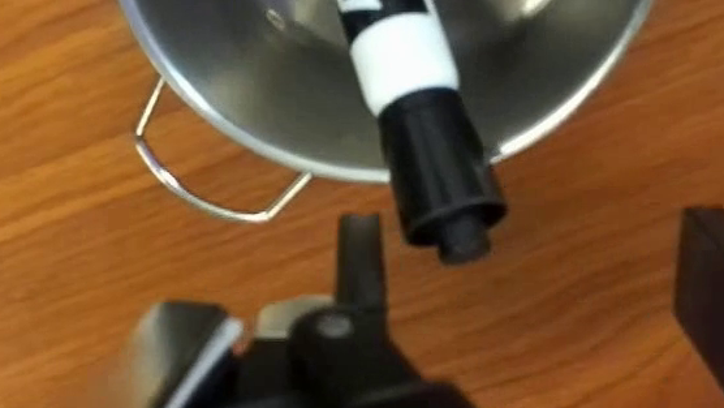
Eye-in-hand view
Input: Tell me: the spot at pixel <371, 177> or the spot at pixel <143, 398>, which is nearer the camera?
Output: spot at pixel <143, 398>
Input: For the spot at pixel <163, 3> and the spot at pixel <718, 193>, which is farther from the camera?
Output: spot at pixel <718, 193>
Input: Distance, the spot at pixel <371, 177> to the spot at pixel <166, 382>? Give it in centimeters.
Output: 8.4
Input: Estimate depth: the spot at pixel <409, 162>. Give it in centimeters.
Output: 17.0
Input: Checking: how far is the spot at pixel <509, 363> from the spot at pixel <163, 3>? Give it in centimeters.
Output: 14.6
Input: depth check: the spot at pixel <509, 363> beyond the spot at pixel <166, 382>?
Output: yes
